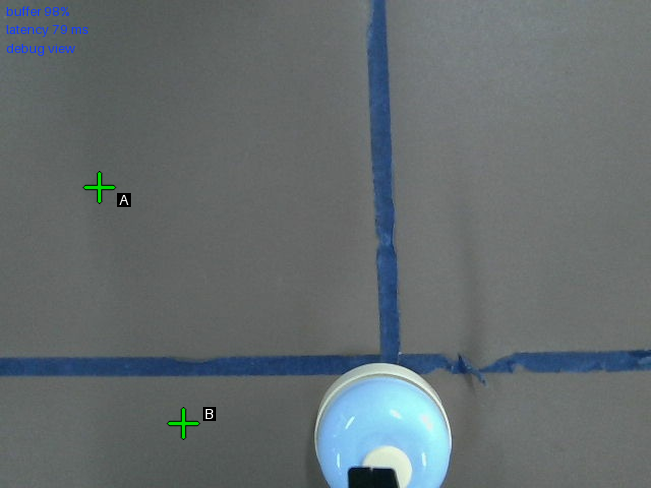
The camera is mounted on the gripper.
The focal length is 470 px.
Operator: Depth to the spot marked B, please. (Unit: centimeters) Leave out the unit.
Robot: 24.0
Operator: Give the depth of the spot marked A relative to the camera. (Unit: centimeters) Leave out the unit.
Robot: 24.3
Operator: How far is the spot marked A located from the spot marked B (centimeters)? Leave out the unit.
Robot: 12.9
